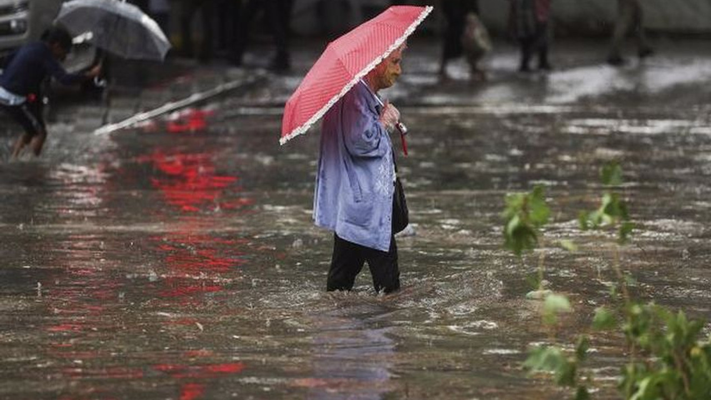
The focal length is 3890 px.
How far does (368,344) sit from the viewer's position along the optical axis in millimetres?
18114

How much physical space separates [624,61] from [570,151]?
23.8 m

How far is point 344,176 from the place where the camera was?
65.3 ft

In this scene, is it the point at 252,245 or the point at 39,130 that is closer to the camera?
the point at 252,245

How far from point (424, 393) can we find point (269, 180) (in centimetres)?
1721

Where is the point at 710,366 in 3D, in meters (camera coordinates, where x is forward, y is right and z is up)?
(13.33, 1.21, -0.57)

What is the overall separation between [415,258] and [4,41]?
19522mm

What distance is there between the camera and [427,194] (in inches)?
1228

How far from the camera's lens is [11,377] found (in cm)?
1649

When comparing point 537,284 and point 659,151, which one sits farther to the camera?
point 659,151

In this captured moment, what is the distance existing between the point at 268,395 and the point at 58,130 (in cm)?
2635

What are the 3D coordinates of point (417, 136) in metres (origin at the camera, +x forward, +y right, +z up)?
(41.77, 0.66, 0.68)

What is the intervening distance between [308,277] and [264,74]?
34.7 meters

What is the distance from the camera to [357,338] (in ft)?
60.5

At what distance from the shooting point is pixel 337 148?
65.2 feet

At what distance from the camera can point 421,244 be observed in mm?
25344

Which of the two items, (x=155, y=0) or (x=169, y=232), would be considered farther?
(x=155, y=0)

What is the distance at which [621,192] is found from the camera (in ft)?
103

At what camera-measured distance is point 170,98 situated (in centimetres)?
4892

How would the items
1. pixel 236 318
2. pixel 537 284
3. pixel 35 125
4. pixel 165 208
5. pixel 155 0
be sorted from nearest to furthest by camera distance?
pixel 537 284, pixel 236 318, pixel 165 208, pixel 35 125, pixel 155 0

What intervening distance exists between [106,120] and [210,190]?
12.2 meters

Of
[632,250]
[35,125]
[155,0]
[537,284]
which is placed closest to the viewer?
[537,284]

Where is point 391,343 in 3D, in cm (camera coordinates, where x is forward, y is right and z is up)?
(1819, 17, -67)
